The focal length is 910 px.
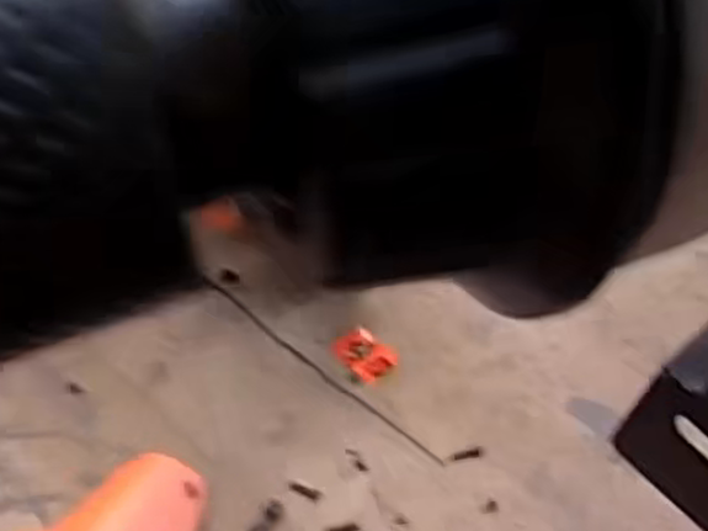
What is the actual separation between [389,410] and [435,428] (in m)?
0.055

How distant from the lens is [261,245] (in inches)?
46.70

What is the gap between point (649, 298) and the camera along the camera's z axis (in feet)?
3.810

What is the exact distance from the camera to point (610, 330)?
1.151 metres

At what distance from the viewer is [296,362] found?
106.2 centimetres

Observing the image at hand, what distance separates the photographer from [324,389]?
40.65 inches

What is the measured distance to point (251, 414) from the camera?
1006 millimetres

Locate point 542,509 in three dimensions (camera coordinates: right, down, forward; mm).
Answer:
(199, 259, 931)

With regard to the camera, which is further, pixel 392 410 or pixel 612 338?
pixel 612 338

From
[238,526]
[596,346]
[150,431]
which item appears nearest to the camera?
[238,526]

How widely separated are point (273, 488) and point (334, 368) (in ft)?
0.594

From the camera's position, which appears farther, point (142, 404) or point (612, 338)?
point (612, 338)

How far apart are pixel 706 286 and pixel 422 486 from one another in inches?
19.45

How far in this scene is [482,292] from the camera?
1.152 m

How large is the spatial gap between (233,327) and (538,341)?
373 mm

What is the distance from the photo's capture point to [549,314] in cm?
112.2

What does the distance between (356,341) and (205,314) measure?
0.627ft

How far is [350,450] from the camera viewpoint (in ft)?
3.184

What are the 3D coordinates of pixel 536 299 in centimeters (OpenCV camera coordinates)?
(22.9, 4.7, 113.3)

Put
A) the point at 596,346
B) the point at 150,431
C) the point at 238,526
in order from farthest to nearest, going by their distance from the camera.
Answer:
the point at 596,346, the point at 150,431, the point at 238,526

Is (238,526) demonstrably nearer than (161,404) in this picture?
Yes

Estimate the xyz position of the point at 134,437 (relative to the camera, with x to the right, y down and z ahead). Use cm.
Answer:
(-24.2, 19.3, 98.9)

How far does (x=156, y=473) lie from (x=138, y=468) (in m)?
0.018
